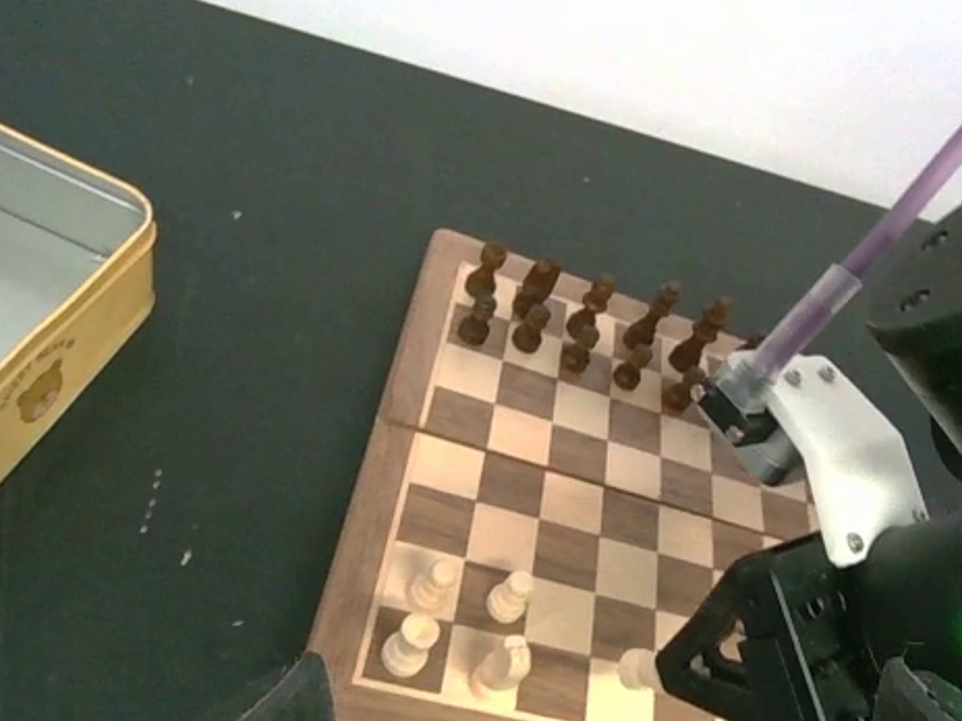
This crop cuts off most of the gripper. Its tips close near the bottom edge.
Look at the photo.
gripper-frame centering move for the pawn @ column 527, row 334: left: 4.5 centimetres, then down: 6.7 centimetres
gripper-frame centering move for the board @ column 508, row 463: left: 4.9 centimetres, then down: 10.9 centimetres
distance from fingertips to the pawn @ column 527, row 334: 34.4 centimetres
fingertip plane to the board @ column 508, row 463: 27.0 centimetres
